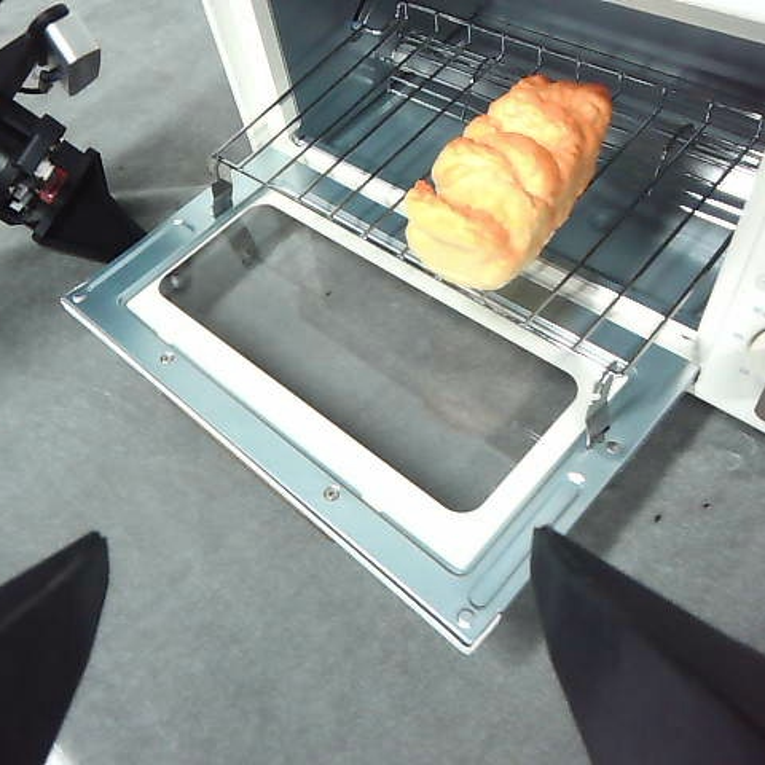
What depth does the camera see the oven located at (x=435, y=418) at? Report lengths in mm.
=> 383 mm.
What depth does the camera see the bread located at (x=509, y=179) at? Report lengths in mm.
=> 310 mm.
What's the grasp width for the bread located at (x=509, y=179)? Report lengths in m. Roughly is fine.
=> 0.06 m.
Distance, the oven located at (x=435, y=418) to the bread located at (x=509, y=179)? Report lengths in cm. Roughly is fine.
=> 13 cm.
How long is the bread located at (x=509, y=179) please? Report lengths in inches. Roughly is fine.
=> 4 in.
